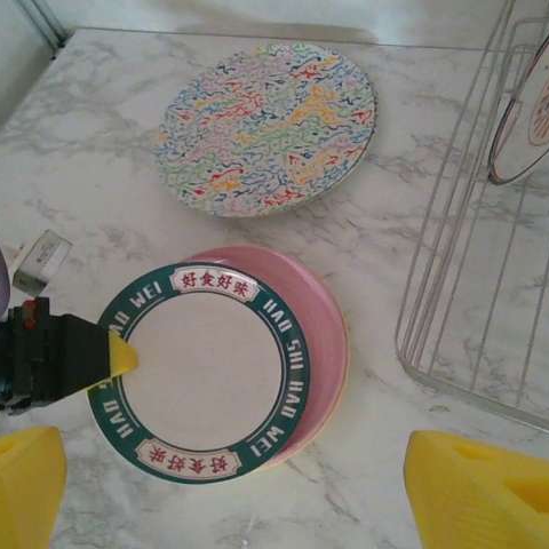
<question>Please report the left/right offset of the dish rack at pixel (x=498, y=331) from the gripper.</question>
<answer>right 0.213 metres</answer>
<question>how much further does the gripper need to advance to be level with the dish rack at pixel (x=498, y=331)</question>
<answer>0.245 metres</answer>
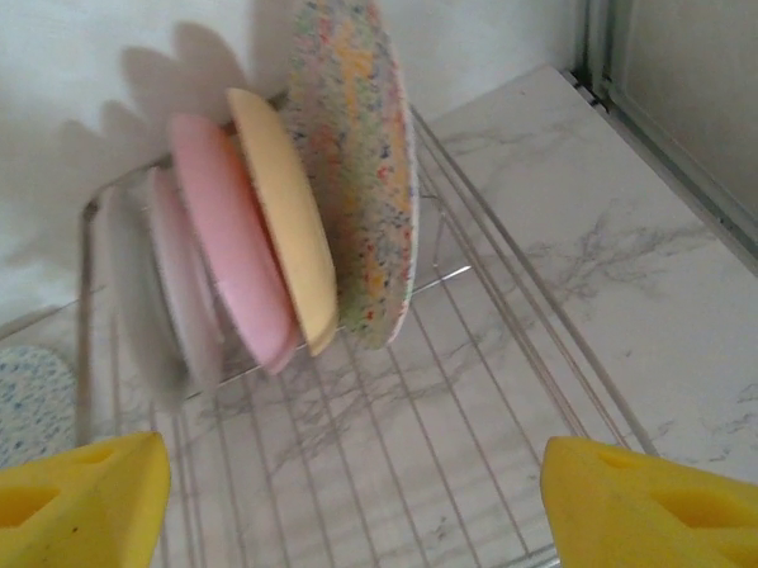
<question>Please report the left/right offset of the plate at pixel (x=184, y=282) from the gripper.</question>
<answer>left 0.107 metres</answer>
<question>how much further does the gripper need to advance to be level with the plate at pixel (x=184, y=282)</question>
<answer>0.207 metres</answer>
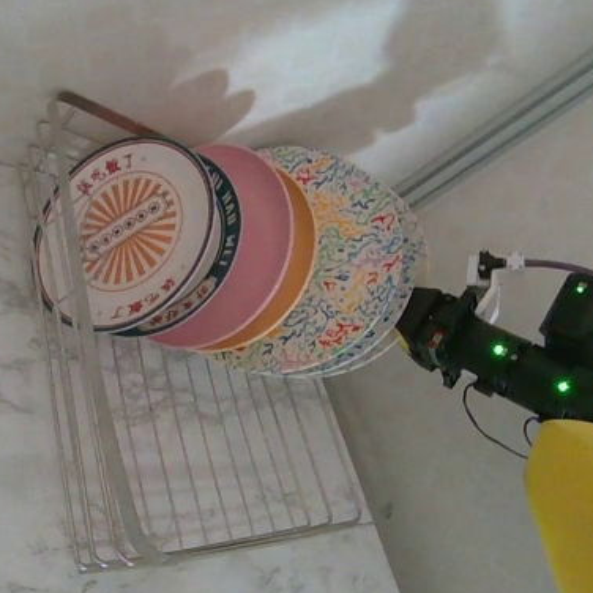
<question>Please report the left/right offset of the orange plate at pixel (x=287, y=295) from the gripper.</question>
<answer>right 0.059 metres</answer>
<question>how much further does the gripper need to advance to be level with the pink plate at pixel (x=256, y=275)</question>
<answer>0.373 metres</answer>
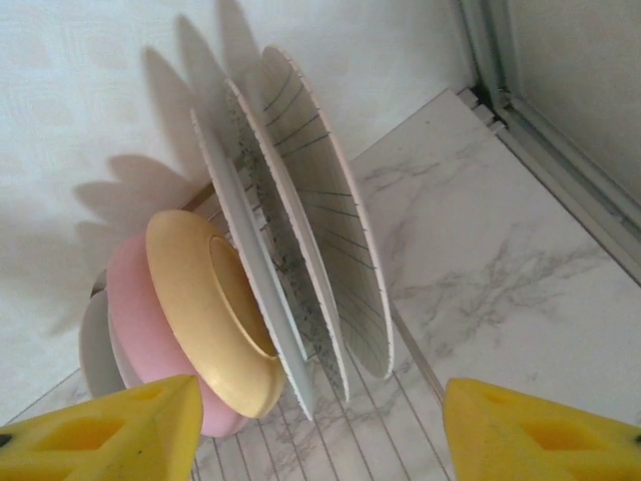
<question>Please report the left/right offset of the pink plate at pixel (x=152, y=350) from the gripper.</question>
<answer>left 0.116 metres</answer>
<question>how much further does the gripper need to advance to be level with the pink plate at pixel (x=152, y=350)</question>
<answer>0.141 metres</answer>
